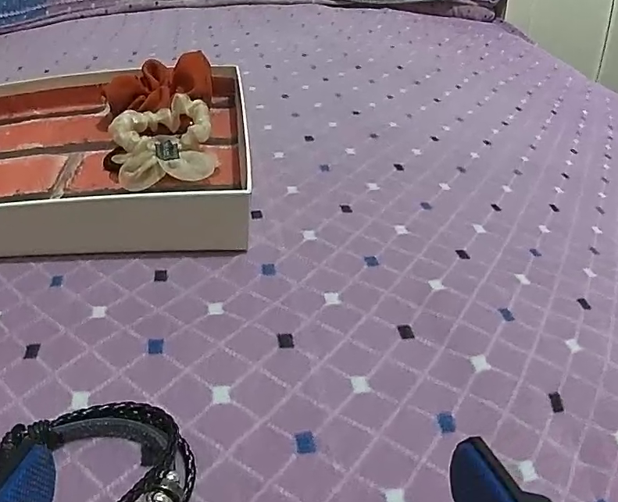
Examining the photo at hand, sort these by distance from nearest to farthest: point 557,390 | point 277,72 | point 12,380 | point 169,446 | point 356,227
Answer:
1. point 169,446
2. point 12,380
3. point 557,390
4. point 356,227
5. point 277,72

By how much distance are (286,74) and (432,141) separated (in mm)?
199

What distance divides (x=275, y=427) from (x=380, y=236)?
13.7 cm

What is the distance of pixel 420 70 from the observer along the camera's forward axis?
0.566m

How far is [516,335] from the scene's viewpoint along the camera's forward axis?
0.205 metres

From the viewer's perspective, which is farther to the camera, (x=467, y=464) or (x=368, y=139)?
(x=368, y=139)

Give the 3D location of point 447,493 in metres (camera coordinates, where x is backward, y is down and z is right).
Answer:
(-0.141, 0.078, 0.048)

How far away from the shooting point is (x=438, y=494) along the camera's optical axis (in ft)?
0.461

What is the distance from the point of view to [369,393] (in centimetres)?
17.6

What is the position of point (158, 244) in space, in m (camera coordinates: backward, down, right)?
(-0.235, -0.004, -0.075)

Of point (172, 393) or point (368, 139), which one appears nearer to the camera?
point (172, 393)

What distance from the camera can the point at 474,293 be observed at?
229 millimetres

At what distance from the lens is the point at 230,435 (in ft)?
0.508

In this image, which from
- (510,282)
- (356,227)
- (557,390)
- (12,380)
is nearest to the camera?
(12,380)

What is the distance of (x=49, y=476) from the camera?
0.095 metres

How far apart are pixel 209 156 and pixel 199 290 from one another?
11.9cm

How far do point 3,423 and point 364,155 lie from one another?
29.0 cm

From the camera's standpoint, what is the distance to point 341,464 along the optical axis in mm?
149

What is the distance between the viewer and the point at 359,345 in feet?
0.648

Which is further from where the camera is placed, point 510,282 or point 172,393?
point 510,282

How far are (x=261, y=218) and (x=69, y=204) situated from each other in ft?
0.352

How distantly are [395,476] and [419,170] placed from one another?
23.7 centimetres

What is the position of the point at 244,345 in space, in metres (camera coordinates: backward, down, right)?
(-0.192, 0.038, -0.026)
